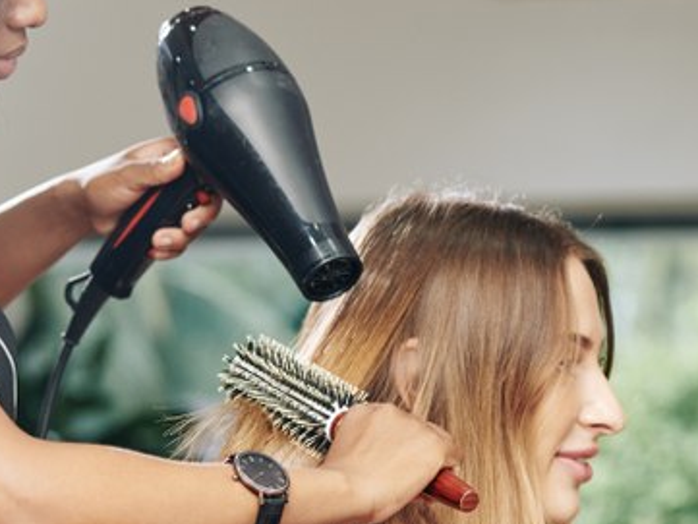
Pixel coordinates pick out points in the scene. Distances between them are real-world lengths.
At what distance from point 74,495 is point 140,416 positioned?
346cm

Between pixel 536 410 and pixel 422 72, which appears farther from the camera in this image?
pixel 422 72

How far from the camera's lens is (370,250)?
4.86 ft

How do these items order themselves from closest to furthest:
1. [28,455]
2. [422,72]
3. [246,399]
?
[28,455] → [246,399] → [422,72]

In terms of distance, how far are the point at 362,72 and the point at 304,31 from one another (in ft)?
0.60

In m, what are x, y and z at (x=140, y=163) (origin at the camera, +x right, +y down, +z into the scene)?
(-0.16, -0.07, 1.54)

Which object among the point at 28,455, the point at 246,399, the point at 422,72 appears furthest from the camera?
the point at 422,72

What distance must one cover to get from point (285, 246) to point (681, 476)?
4.36 metres

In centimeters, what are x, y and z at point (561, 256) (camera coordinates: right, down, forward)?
(15, 0, 147)

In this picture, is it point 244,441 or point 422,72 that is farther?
point 422,72

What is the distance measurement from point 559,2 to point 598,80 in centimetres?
21

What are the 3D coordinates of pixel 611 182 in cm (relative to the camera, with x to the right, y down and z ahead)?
(63, -19, 491)

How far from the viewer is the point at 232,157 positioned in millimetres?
1379

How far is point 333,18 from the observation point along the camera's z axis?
16.6ft

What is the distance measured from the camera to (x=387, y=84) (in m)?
5.00

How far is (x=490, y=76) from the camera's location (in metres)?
4.96

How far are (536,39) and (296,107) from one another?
3.62m

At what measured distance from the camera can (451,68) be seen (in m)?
4.98

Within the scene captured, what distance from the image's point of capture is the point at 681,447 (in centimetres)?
559

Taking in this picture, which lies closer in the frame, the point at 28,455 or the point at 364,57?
the point at 28,455

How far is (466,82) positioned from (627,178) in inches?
17.7

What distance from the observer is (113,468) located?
110cm

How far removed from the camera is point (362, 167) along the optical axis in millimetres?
4994
